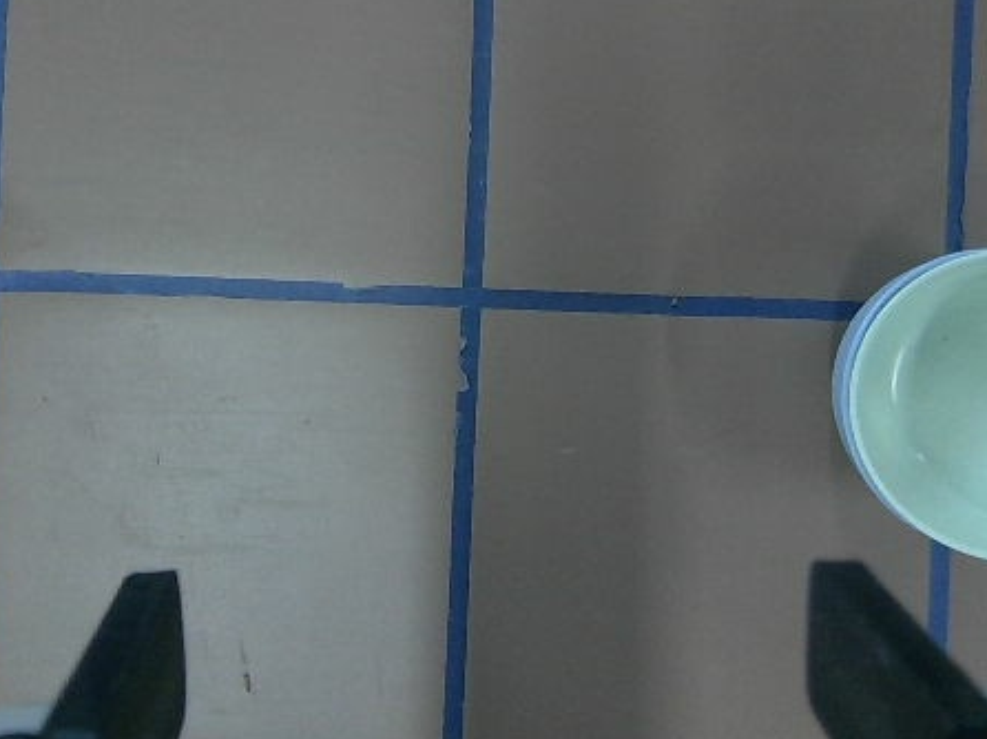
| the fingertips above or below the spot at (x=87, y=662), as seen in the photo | above |
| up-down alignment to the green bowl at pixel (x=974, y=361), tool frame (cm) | 5.0 down |
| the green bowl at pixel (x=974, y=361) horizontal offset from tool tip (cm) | 26.2 to the right |
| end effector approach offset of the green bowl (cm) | 34.1 |
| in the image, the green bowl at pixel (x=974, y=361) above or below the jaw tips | above |
